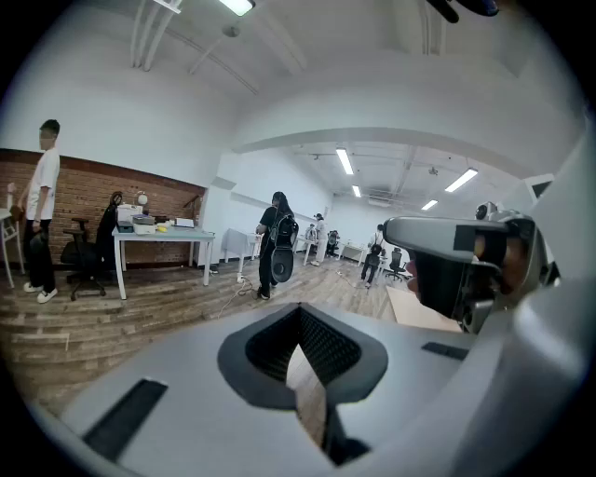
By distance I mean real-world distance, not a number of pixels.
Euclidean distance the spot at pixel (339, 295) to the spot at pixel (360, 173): 13.0ft
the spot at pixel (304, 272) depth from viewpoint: 11.6ft
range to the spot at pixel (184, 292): 4.7ft
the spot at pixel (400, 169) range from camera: 10.8ft
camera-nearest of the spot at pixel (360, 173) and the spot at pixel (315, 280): the spot at pixel (315, 280)
